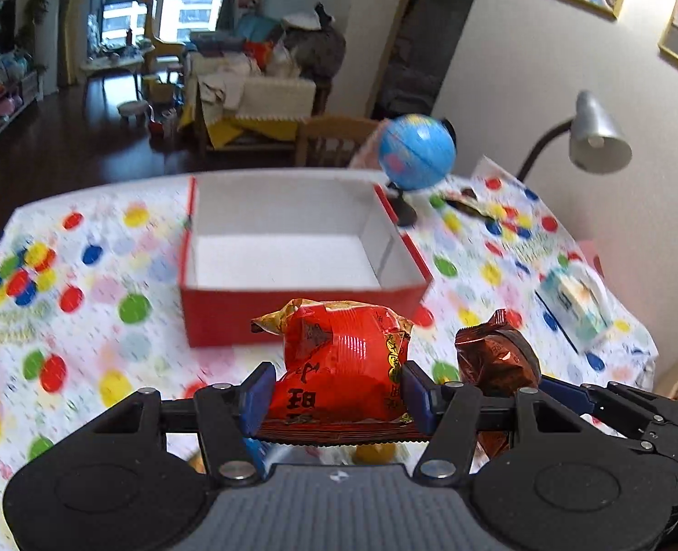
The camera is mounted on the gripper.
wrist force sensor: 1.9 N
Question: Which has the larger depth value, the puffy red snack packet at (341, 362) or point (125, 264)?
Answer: point (125, 264)

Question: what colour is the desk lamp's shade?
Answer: the lamp's shade is silvery grey.

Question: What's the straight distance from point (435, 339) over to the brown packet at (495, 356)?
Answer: 30.3cm

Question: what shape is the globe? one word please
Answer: round

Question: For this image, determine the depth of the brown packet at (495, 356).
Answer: 16.7cm

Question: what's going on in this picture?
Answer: a gripper is holding a shiny snack packet over a table with a colourful spotted cloth, with an open box, a globe and a lamp on or near it.

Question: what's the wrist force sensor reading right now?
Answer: 1.9 N

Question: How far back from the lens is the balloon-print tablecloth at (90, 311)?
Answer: 35.3cm

